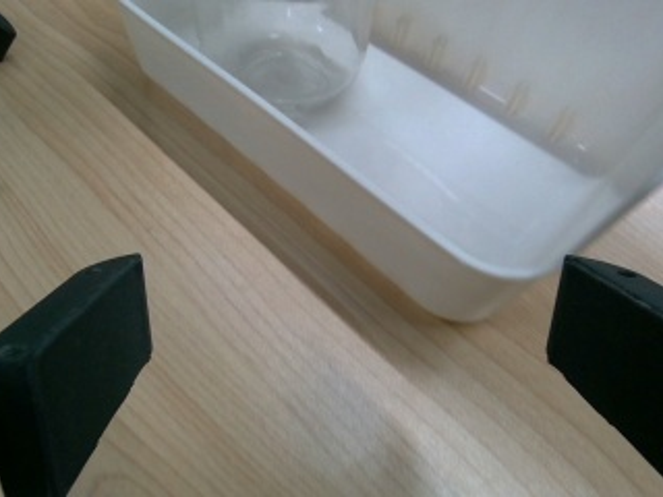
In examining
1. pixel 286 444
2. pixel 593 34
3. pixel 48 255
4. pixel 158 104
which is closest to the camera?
pixel 286 444

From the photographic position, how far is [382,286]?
18.0 cm

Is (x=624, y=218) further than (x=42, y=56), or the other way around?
(x=42, y=56)

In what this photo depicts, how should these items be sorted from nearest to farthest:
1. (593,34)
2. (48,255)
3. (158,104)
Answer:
(48,255)
(593,34)
(158,104)

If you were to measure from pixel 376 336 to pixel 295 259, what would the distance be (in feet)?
0.146

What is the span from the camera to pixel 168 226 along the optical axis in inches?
7.29

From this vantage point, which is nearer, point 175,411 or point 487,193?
point 175,411

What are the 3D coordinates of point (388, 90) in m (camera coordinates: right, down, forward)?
(0.030, -0.085, 0.244)

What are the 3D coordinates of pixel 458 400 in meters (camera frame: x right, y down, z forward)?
(0.044, 0.053, 0.158)

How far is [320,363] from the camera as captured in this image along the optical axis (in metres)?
0.160

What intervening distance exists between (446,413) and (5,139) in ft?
0.741

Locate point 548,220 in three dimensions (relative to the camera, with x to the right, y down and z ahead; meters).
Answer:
(0.096, -0.012, 0.205)

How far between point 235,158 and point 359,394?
12.1 centimetres

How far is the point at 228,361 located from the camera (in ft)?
0.515

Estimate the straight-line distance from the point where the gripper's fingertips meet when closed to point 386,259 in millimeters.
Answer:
53

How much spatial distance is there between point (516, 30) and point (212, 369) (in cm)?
20.4

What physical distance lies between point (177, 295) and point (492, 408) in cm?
12.0

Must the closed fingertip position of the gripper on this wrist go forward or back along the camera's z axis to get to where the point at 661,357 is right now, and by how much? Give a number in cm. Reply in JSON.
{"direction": "back", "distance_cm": 4.1}

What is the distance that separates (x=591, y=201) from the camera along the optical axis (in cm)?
20.6

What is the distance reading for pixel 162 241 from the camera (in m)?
0.181

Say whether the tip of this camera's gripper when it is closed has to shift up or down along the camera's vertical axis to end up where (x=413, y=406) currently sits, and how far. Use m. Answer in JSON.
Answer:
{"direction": "down", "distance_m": 0.048}

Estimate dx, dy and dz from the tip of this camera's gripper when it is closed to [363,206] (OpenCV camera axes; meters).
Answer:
(0.007, -0.020, 0.036)

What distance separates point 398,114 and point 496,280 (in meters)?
0.133

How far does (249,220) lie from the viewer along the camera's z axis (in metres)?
0.191

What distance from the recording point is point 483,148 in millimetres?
226

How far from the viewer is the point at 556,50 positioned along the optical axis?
0.210 meters
